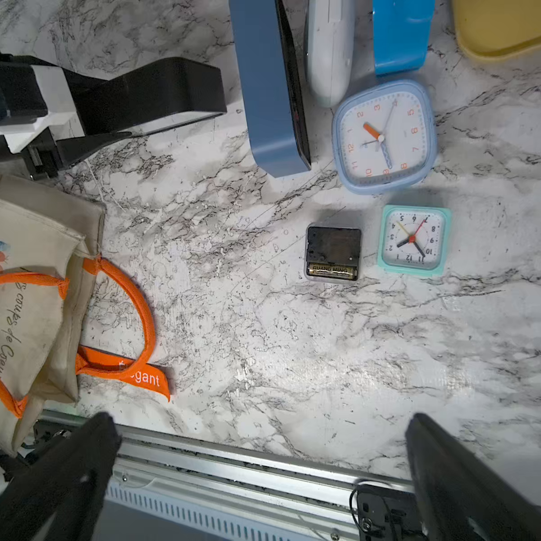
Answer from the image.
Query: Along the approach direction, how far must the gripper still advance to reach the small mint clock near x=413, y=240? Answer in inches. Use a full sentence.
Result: In the pointing direction, the distance still to close between the jaws and the small mint clock near x=413, y=240 is 8.5 in.
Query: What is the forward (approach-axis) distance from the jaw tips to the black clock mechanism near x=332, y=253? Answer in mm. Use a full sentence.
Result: Projected onto the approach axis, the distance from the fingertips to the black clock mechanism near x=332, y=253 comes to 235 mm.
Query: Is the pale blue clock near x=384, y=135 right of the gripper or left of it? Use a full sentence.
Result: To center on the pale blue clock near x=384, y=135, the arm must translate right.
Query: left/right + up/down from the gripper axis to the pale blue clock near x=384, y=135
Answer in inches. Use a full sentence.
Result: The sideways and vertical offset from the gripper's axis to the pale blue clock near x=384, y=135 is 4.6 in to the right and 2.3 in up.
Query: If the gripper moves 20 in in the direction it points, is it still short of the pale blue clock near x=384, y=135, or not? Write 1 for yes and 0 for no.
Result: 0
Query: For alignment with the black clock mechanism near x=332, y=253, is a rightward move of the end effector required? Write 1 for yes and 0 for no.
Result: 1
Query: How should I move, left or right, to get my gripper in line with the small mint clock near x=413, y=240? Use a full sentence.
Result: To center on the small mint clock near x=413, y=240, the arm must translate right.
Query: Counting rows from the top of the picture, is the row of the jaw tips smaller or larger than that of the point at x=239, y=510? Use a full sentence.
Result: The row number is smaller for the jaw tips.
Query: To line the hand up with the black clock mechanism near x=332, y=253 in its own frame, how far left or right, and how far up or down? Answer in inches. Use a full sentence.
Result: Aligning the claw with the black clock mechanism near x=332, y=253 in gripper coordinates takes 2.9 in to the right and 2.0 in down.
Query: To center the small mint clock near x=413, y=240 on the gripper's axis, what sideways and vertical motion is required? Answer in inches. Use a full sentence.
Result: To line the gripper up with the small mint clock near x=413, y=240 in its own frame, it should move 5.7 in to the right and 1.1 in down.
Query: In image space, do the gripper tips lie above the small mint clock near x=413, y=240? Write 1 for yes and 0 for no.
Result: 0.
